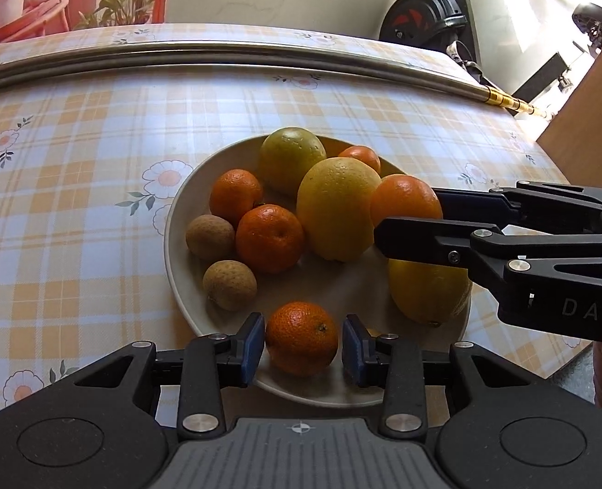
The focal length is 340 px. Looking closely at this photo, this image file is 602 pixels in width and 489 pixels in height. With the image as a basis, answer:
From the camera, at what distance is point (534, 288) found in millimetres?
86

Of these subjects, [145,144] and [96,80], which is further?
[96,80]

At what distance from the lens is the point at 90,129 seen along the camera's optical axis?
0.245m

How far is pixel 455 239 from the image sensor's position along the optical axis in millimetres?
125

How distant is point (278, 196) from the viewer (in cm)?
23.7

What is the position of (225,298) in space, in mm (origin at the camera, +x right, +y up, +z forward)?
(-39, -28, 173)

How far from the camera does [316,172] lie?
195 millimetres

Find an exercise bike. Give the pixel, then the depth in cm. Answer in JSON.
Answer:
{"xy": [437, 16], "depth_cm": 99.3}

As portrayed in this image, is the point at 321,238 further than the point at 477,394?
Yes

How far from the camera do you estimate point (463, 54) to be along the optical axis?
0.795m

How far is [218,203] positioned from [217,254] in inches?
1.24

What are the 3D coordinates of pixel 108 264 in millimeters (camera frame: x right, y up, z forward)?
(-117, -12, 187)

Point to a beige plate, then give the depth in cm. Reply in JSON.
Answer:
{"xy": [179, 214], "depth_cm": 19.1}

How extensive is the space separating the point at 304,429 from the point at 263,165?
0.628 feet

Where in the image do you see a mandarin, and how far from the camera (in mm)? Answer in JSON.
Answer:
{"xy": [301, 338], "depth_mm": 135}

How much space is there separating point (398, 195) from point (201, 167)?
0.125m

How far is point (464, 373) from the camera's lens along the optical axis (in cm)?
7.5

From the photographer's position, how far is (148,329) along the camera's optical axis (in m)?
0.172

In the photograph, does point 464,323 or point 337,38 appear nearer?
point 464,323

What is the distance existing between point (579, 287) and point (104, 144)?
0.305 m
